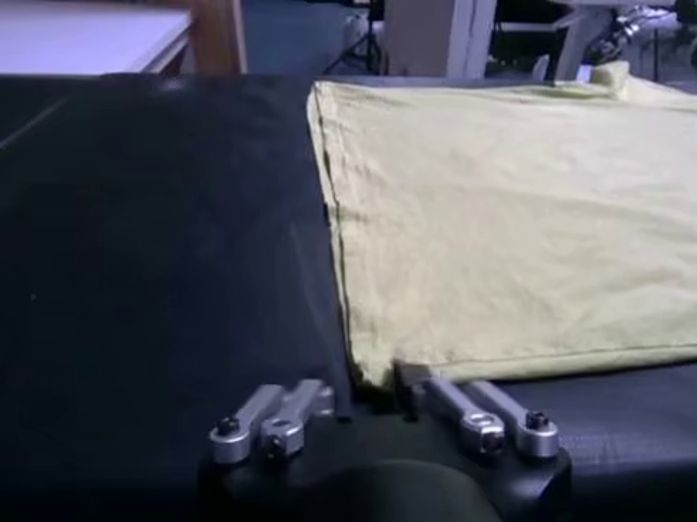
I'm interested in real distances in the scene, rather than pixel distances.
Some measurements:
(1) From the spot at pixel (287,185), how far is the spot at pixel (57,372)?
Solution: 22.7 centimetres
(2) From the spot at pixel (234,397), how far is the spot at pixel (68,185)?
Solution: 27.7 centimetres
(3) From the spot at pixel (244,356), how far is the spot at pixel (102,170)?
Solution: 26.6 centimetres
